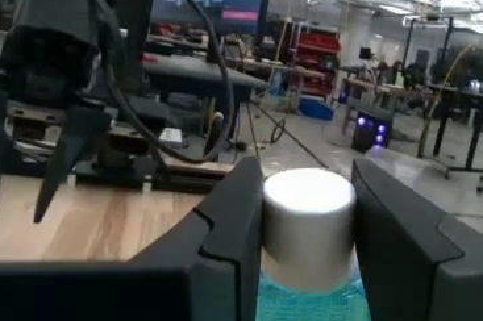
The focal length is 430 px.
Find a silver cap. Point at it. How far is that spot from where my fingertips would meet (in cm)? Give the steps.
Where the fingertips would meet: at (306, 174), depth ~ 10.9 cm
Silver cap: at (308, 194), depth ~ 9.1 cm
Ahead = object depth - fingertip depth = 9.1 - 10.9 = -1.8 cm
Right of the fingertips ~ -0.1 cm
Down from the fingertips ~ 0.1 cm
Distance = sqrt(ahead**2 + right**2 + down**2) = sqrt((-1.8)**2 + (-0.1)**2 + 0.1**2) = 1.8 cm
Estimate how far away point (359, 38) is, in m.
5.91
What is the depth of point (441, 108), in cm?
522.1
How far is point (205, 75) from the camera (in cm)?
114.5
